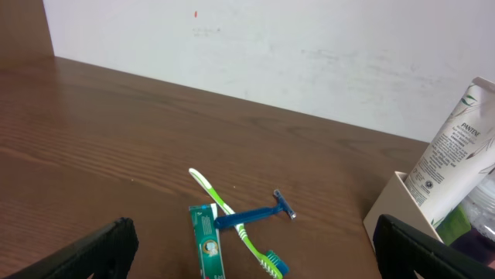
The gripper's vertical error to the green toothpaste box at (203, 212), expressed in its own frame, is 5.2 inches down.
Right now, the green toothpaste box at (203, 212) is 8.3 inches from the gripper tips.
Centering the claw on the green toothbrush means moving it 0.7 inches right and 6.0 inches down.
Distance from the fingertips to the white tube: 9.8 inches.
